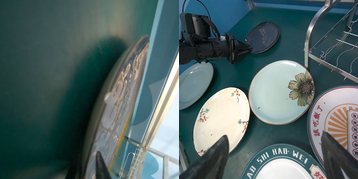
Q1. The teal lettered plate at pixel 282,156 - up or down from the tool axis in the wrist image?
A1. down

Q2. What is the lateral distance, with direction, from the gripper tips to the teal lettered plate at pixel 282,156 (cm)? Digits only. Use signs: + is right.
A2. 2.6

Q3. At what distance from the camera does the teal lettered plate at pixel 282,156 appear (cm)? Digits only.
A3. 22.6

